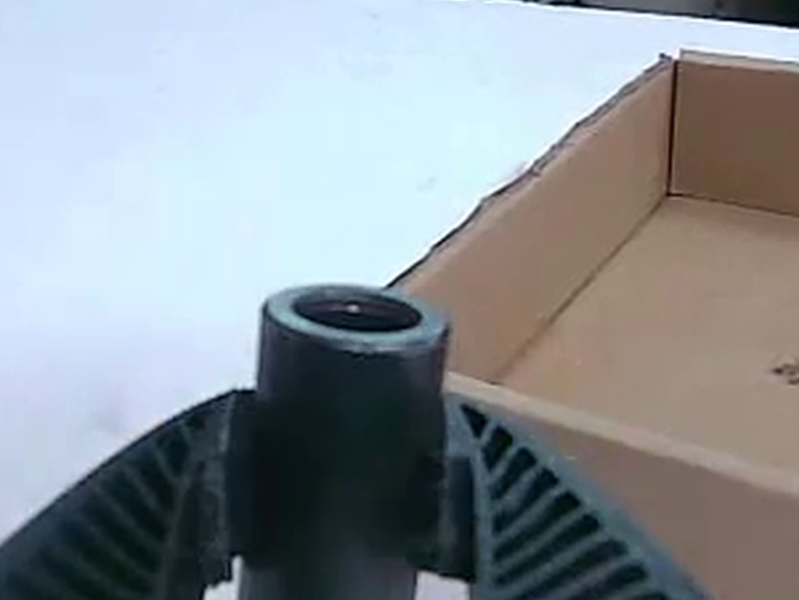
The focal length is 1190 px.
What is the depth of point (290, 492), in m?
0.12
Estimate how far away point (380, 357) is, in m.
0.12
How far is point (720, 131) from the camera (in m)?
0.32
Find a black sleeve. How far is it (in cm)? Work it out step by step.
Pixel: (346, 471)
Endpoints: (228, 485), (469, 476)
Size in pixels = √((469 − 228)² + (485 − 476)²) = 241 px
Physical size ≈ 2.4 cm
Distance = focal length × physical size / size in pixels = 1190 × 2.4 / 241 = 11.9 cm
